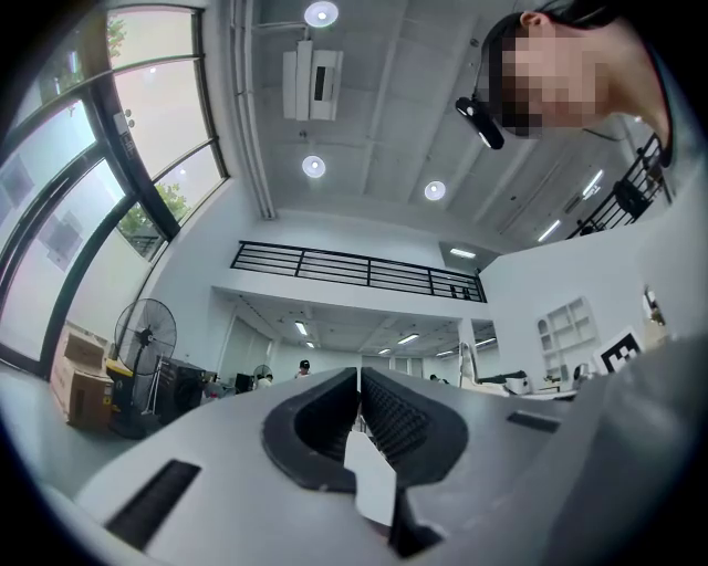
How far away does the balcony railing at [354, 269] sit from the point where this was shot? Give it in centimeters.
I'd say 360.2 centimeters.
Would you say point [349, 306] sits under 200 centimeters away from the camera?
Nope.
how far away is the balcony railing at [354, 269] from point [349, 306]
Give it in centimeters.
Roughly 95.4 centimeters in a straight line.
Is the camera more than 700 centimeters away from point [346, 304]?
Nope.
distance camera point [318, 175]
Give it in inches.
About 130.7 inches.
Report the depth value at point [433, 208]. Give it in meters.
5.000 meters from the camera.
